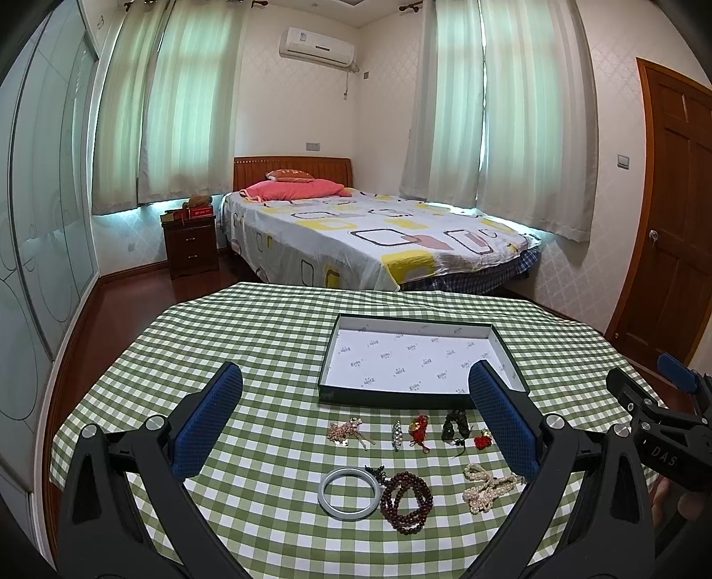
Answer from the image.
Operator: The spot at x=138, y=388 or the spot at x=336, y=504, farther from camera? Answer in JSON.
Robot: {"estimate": "spot at x=138, y=388"}
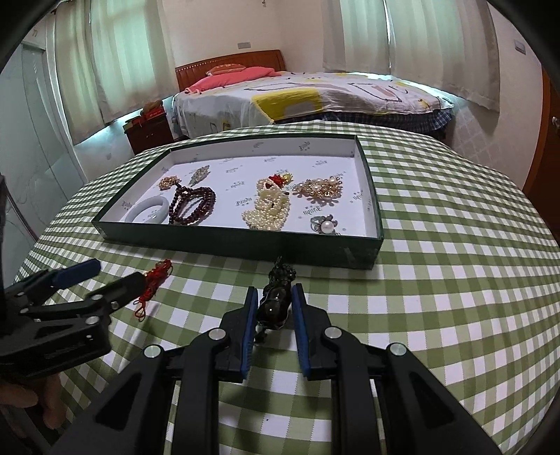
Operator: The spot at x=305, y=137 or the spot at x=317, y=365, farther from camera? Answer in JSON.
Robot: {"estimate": "spot at x=305, y=137"}
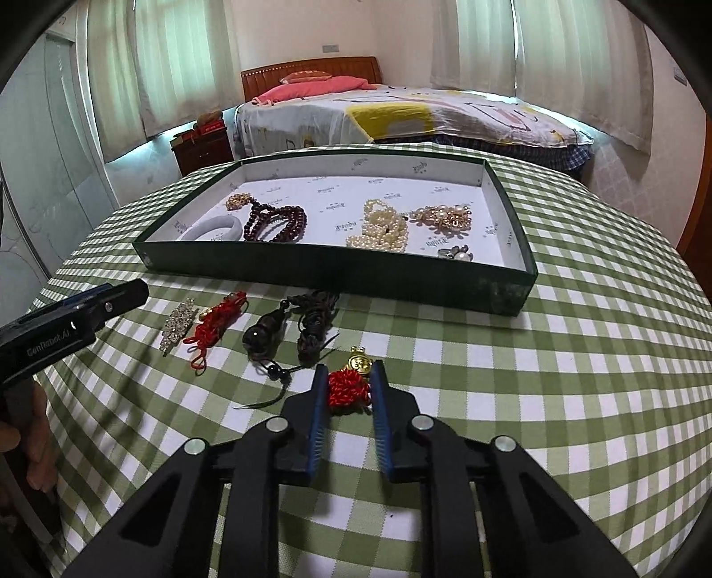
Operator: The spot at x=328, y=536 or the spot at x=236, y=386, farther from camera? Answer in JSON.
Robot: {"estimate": "spot at x=236, y=386"}
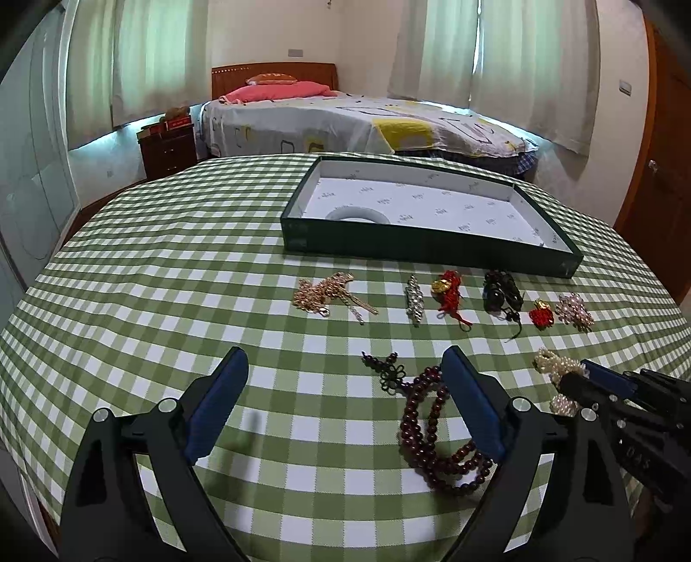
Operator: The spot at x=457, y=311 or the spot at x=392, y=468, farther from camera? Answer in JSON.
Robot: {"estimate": "spot at x=457, y=311"}
